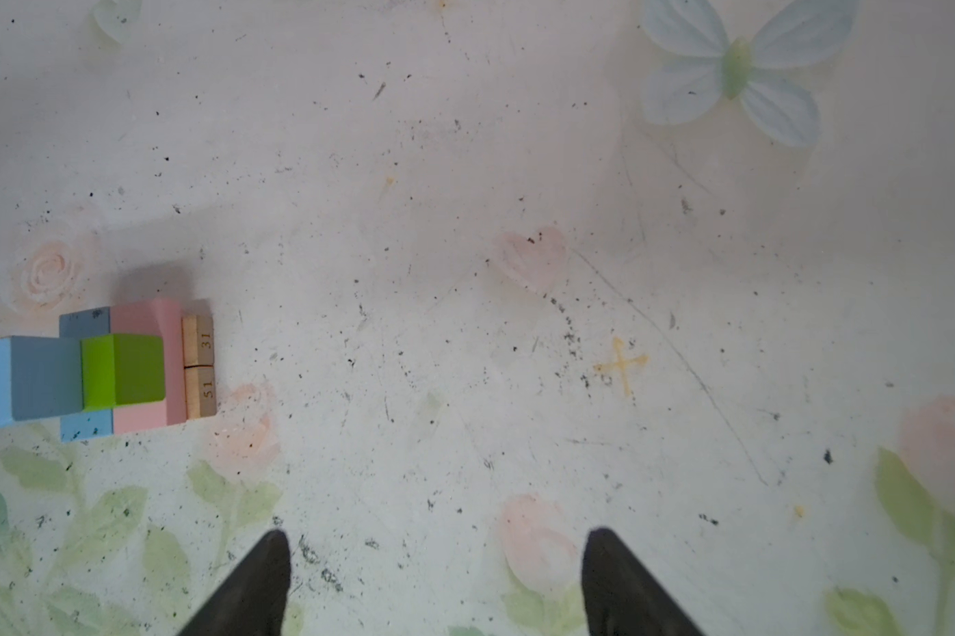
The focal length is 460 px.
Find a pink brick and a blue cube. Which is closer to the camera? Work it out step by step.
Pink brick: pixel (151, 316), depth ≈ 22.9 cm
Blue cube: pixel (9, 379), depth ≈ 16.8 cm
Comparison: 16.8 < 22.9
Closer: blue cube
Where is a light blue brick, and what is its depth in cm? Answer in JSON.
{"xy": [78, 325], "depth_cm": 23.4}
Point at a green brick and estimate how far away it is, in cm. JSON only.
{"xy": [119, 359], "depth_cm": 19.9}
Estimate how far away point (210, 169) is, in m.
0.27
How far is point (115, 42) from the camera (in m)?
0.29
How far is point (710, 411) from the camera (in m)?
0.22
